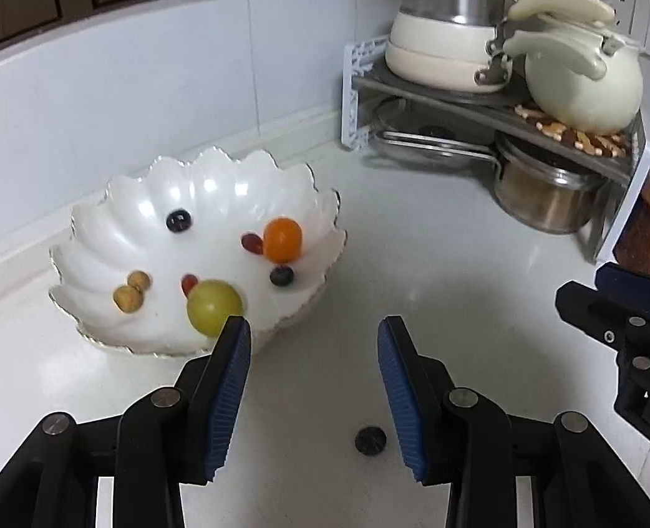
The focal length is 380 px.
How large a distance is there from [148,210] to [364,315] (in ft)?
0.894

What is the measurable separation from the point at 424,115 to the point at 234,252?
0.415 m

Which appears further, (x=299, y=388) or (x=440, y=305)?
(x=440, y=305)

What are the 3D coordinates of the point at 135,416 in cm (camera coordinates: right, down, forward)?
(-3.8, 3.2, 6.8)

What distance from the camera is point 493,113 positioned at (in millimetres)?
393

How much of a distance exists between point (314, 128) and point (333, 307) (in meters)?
0.320

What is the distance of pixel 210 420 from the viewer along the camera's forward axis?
73 millimetres

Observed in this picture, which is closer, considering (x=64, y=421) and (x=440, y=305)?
(x=64, y=421)

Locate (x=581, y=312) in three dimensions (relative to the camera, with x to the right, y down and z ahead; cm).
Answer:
(10.9, 2.3, 13.7)

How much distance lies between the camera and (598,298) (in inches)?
5.24

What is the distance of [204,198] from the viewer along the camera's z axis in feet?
1.440

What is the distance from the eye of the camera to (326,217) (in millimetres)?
365

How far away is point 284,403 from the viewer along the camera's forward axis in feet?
0.952

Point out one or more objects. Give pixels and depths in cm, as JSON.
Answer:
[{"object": "green fruit", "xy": [213, 307], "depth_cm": 30.0}, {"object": "white scalloped bowl", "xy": [118, 235], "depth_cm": 38.7}, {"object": "orange fruit", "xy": [284, 240], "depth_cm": 36.2}]

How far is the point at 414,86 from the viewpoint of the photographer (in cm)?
43.3

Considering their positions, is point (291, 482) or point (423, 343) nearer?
point (291, 482)

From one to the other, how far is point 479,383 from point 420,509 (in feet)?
0.394

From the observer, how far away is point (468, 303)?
36.2cm
